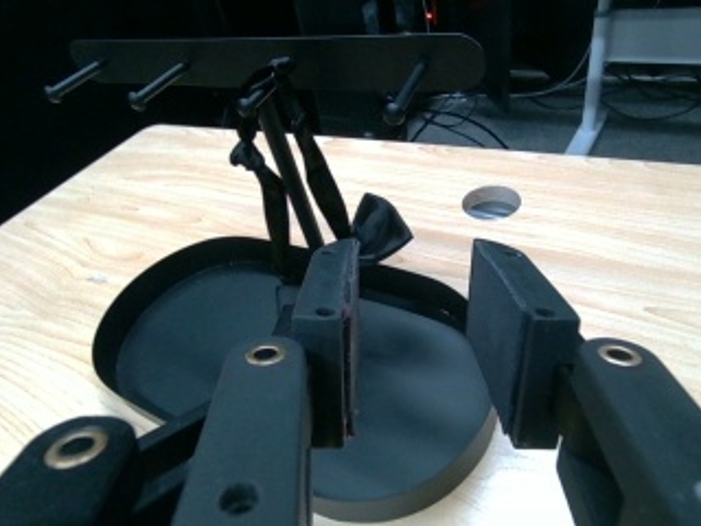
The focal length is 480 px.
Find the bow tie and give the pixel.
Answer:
[382,229]

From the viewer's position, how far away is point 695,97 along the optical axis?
1537mm

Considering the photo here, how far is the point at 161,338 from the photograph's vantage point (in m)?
0.377

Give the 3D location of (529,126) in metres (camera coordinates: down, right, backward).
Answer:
(-0.479, 0.625, -1.629)

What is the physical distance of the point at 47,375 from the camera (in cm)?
37.9

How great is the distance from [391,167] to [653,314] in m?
0.277

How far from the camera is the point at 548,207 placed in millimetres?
385

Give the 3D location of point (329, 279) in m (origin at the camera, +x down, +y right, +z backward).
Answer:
(0.003, -0.004, -0.088)

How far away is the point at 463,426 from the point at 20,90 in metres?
1.102

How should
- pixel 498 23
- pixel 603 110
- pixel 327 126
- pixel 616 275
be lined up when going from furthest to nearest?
1. pixel 327 126
2. pixel 603 110
3. pixel 498 23
4. pixel 616 275

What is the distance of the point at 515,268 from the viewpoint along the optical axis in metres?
0.089

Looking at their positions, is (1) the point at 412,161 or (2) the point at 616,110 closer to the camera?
(1) the point at 412,161

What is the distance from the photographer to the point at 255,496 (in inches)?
1.93

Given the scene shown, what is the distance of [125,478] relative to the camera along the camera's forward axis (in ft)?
0.184

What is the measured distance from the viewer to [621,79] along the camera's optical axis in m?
1.694

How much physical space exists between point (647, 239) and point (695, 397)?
0.423 feet

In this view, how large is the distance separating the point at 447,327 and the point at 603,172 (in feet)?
0.702

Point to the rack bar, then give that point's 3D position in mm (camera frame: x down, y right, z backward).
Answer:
[270, 53], at (-100, -38, -229)

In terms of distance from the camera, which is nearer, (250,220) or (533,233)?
(533,233)
